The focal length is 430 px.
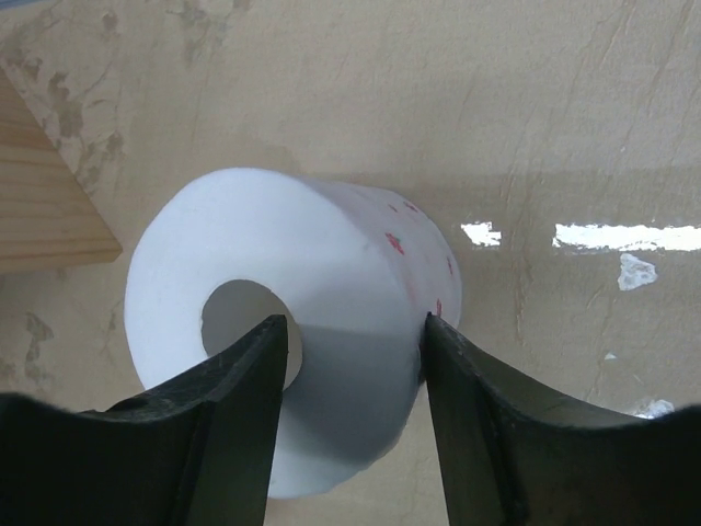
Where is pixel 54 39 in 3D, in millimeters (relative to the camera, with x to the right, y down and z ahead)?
(-219, -165, 306)

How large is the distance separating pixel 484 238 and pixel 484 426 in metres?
0.162

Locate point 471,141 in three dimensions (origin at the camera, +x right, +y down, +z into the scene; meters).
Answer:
(0.057, -0.065, 0.220)

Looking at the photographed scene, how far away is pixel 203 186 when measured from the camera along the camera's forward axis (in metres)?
0.137

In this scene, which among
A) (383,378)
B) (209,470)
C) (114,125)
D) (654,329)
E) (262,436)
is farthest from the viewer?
(114,125)

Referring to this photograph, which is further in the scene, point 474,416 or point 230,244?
point 230,244

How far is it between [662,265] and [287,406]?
18.0 centimetres

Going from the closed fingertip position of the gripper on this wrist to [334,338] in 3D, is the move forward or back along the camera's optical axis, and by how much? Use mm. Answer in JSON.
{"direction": "back", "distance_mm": 23}

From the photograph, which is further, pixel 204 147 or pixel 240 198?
pixel 204 147

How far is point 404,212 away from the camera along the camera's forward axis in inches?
7.57

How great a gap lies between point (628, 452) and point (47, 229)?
1.054 ft

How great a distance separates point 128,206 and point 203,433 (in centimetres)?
28.1

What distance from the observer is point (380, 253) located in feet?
0.401

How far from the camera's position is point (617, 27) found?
7.63 inches

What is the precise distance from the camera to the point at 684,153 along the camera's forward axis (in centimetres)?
19.0

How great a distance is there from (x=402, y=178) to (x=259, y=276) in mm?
126

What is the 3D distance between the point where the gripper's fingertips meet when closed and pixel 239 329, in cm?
4.2

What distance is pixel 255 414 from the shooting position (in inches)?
3.73

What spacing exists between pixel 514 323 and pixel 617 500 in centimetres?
18.9

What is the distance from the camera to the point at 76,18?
11.71 inches

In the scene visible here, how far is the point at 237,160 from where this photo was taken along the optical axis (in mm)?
266

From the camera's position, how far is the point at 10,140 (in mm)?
290

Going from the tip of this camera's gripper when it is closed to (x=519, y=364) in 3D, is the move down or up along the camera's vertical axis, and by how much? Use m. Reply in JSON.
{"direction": "down", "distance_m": 0.031}

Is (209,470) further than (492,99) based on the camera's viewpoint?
No

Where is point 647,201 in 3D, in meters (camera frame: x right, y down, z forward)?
(0.133, -0.032, 0.197)

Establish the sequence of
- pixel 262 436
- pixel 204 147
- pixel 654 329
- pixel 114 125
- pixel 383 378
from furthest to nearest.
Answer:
pixel 114 125
pixel 204 147
pixel 654 329
pixel 383 378
pixel 262 436

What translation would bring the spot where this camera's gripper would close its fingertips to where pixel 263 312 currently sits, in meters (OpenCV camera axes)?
(-0.033, -0.002, 0.005)
